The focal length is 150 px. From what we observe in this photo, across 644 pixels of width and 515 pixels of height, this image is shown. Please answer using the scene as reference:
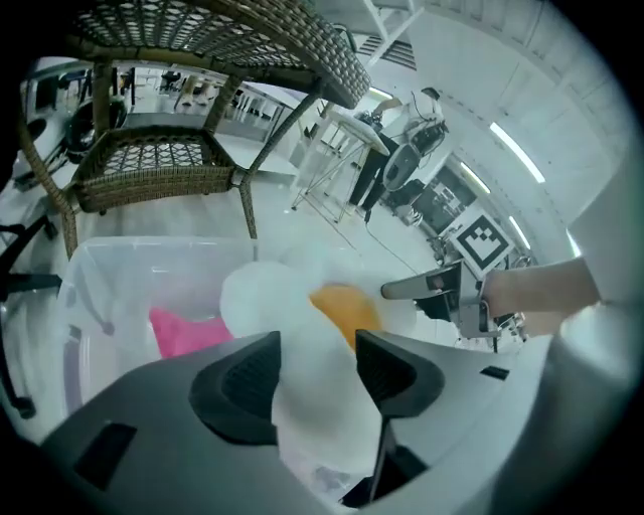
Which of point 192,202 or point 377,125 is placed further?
point 377,125

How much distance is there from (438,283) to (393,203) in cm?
395.8

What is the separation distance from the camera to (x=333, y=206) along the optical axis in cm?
146.9

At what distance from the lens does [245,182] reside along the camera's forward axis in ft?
1.101

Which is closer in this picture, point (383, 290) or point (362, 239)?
point (383, 290)

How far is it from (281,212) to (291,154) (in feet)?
2.794

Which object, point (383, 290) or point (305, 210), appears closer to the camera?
point (383, 290)

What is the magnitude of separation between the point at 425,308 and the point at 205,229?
0.784m

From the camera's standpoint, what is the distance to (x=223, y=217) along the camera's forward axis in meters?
0.655

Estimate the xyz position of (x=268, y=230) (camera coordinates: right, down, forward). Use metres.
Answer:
(-0.264, -0.139, 0.766)

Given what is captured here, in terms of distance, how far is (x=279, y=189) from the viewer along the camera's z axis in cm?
109.9

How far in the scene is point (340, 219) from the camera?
4.452 feet

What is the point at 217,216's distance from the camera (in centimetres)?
63.7

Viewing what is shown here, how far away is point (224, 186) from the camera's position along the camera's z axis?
0.324 metres

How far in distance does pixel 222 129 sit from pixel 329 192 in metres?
1.212

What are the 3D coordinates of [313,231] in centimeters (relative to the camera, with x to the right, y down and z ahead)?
(-3.4, -16.8, 98.8)

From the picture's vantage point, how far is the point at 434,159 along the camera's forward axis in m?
3.034

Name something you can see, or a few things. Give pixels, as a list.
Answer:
- petal (316, 403)
